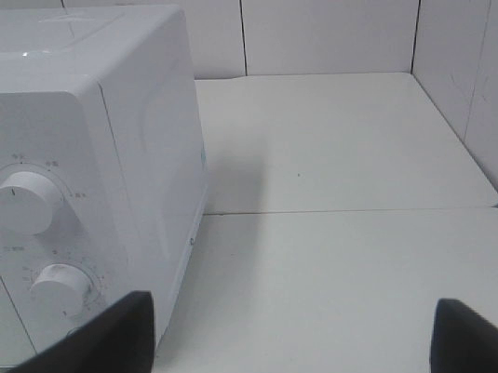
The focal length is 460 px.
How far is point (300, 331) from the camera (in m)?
0.435
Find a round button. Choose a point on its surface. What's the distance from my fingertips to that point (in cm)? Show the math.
Where the fingertips would meet: pixel (299, 326), depth ≈ 12.0 cm
Round button: pixel (32, 199), depth ≈ 28.5 cm
Forward = object depth − fingertip depth = 28.5 − 12.0 = 16.5 cm
Right of the fingertips ≈ -16.2 cm
Down from the fingertips ≈ -3.5 cm
Straight-line distance = √(forward² + right² + down²) = √(16.5² + (-16.2)² + (-3.5)²) = 23.4 cm
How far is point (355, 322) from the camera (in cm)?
44.3
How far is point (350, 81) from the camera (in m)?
1.037
